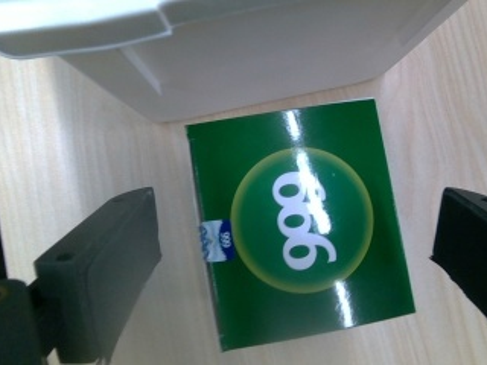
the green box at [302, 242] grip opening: 3 in
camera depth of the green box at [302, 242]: 5 in
